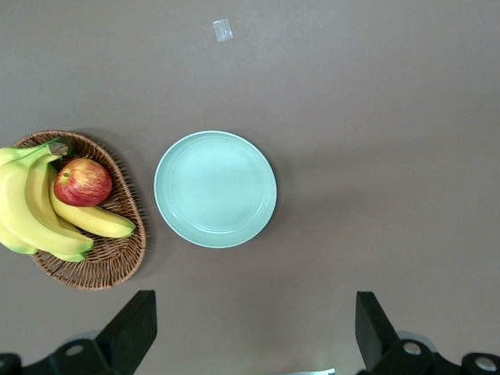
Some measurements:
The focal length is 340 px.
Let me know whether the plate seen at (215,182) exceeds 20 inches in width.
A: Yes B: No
B
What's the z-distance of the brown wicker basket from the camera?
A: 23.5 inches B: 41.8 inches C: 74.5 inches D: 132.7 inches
A
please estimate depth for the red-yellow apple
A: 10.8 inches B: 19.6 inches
B
